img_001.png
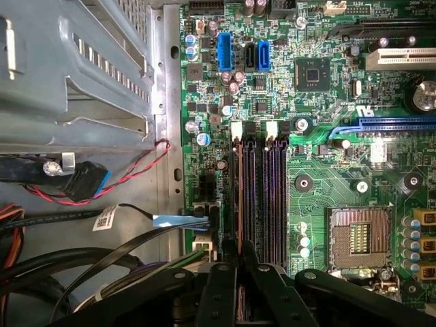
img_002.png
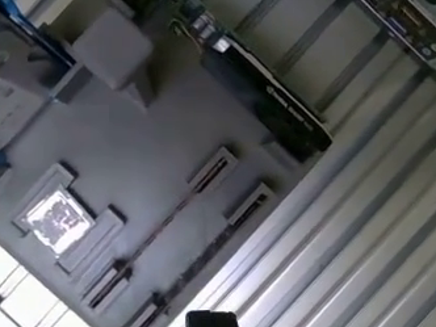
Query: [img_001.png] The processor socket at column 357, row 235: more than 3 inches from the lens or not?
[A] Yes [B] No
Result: A
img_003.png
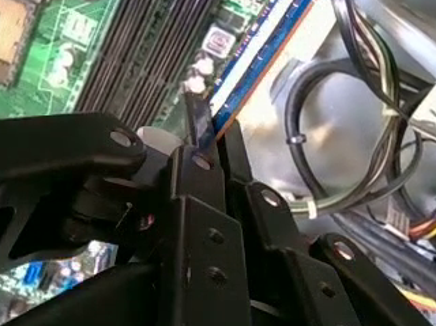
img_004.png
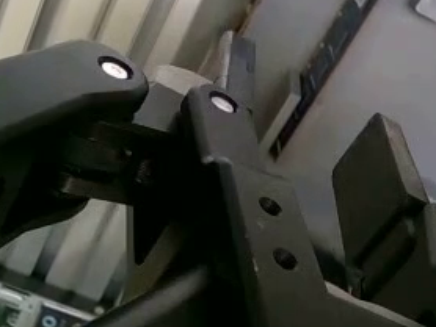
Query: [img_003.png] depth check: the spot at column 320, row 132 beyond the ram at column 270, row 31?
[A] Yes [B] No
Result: A
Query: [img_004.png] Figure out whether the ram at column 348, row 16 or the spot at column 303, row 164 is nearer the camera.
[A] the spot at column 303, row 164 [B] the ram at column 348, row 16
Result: B
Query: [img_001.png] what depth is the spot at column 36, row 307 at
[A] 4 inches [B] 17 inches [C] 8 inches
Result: C
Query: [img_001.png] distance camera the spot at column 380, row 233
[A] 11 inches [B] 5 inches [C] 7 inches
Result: C
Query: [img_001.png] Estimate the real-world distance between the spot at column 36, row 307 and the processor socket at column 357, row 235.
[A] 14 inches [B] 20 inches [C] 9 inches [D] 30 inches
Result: C
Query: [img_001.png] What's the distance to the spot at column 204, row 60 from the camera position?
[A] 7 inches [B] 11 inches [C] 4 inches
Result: A
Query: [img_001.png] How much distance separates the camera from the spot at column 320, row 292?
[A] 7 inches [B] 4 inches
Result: B
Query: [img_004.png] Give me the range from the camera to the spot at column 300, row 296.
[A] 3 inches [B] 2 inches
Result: A
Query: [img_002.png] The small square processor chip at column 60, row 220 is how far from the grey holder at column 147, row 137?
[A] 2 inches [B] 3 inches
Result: B
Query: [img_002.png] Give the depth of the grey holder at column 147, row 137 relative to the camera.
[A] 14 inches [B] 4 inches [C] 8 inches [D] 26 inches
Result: A
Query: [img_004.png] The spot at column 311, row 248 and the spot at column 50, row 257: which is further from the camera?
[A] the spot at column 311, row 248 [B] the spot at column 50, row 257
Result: B
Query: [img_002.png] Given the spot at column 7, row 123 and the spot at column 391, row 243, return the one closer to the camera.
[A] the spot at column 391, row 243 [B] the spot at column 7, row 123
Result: B
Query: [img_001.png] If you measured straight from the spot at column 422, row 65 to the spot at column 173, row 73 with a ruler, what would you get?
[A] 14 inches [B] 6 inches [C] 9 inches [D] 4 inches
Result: B
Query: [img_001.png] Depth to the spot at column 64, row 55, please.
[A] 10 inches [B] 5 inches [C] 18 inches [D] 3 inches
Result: D
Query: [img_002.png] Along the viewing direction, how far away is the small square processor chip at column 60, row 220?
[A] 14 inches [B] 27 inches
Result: A
